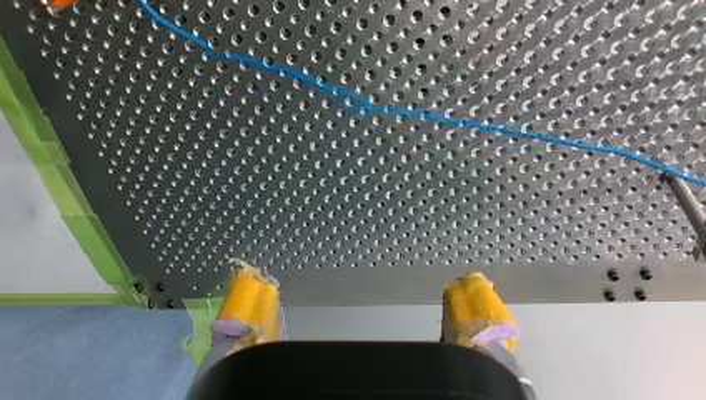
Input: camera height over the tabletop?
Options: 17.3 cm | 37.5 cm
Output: 37.5 cm
